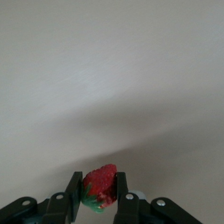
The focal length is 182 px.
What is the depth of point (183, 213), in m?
0.099
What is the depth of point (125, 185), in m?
0.137
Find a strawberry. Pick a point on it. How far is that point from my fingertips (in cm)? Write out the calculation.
Where the fingertips would meet: pixel (98, 182), depth ≈ 16.4 cm
Strawberry: pixel (99, 187), depth ≈ 13.9 cm
Ahead = object depth − fingertip depth = 13.9 − 16.4 = -2.5 cm
Right of the fingertips ≈ 0.2 cm
Down from the fingertips ≈ -0.5 cm
Total distance = √(ahead² + right² + down²) = √((-2.5)² + 0.2² + (-0.5)²) = 2.6 cm
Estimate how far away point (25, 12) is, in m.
0.205
